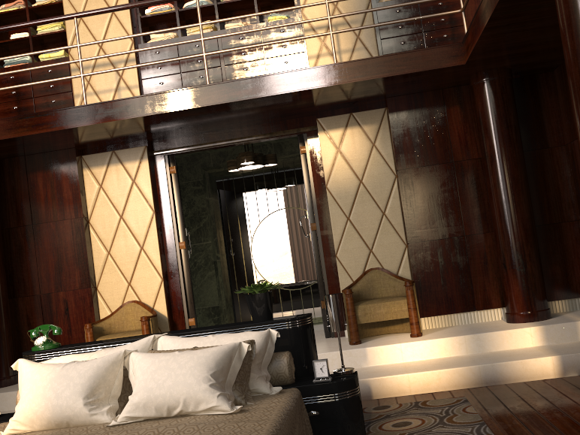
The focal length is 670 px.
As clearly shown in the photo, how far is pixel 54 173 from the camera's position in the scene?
5.79m

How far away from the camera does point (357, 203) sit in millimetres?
5587

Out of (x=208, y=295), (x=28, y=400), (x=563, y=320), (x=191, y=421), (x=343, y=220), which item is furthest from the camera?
(x=208, y=295)

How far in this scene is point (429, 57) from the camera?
4.86 meters

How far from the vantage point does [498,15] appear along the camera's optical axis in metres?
3.88

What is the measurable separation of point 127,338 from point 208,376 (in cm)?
105

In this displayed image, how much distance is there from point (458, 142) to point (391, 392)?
2.21 meters

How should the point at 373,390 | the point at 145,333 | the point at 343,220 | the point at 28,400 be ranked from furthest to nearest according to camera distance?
the point at 343,220
the point at 145,333
the point at 373,390
the point at 28,400

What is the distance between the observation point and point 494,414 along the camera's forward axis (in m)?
3.53

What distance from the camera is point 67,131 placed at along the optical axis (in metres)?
5.19

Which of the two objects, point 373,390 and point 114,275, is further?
point 114,275

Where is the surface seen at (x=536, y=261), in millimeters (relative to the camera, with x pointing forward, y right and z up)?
(4976, 1841, -326)

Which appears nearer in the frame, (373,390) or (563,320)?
(373,390)

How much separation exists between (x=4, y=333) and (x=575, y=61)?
4682mm

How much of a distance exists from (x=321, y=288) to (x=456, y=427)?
251cm

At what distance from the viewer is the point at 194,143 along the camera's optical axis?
233 inches

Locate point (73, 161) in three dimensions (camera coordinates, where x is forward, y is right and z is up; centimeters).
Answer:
(578, -188, 48)

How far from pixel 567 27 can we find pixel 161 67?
3.80 meters

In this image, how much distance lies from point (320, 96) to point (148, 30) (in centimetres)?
204

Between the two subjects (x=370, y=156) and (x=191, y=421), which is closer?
(x=191, y=421)

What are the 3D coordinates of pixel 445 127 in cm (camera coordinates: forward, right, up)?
(546, 128, 74)

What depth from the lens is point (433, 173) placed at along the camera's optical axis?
5441 mm

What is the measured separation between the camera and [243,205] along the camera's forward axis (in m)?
7.64
